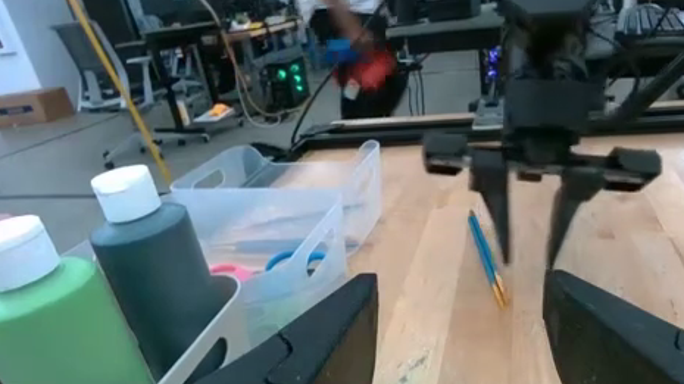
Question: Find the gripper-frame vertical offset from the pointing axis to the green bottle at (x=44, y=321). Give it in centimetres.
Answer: down: 5.5

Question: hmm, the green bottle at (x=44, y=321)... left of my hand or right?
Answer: left

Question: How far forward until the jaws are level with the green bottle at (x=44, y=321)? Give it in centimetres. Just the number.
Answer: 6.7

